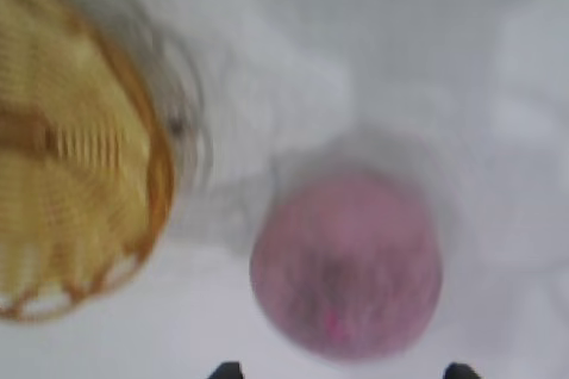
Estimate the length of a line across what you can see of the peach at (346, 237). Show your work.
Physical size ≈ 6.6 cm
Edges: (346, 171), (346, 360)
Size in the image = 360 - 171 = 189 px
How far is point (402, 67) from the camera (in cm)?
19.9
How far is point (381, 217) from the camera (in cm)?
19.8
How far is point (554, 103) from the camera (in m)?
0.199
